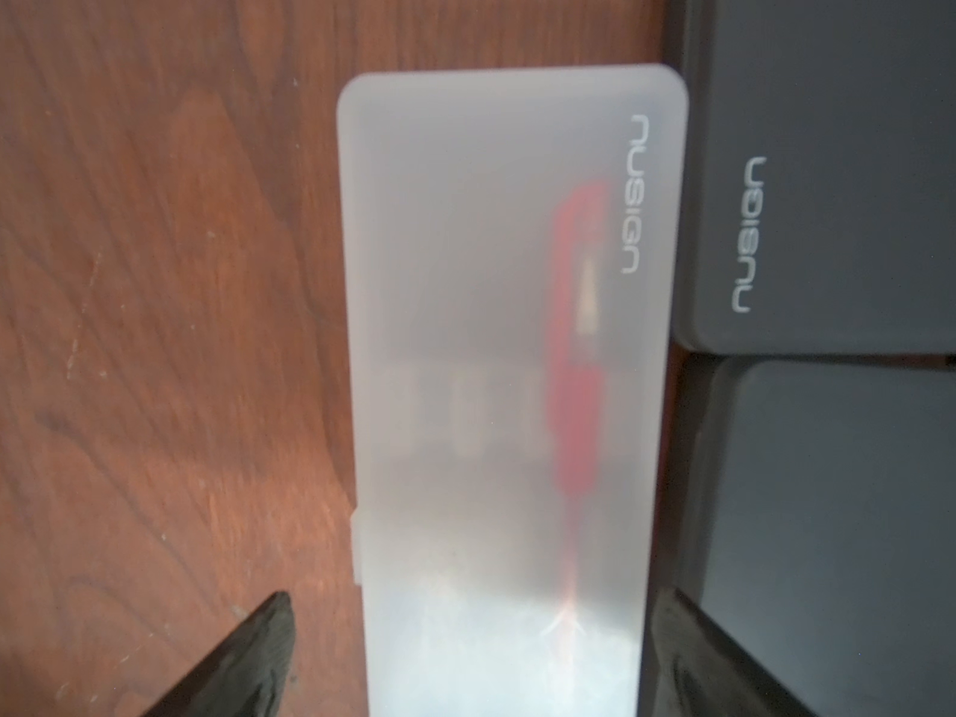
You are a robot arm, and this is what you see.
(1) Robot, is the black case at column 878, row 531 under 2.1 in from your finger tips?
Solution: no
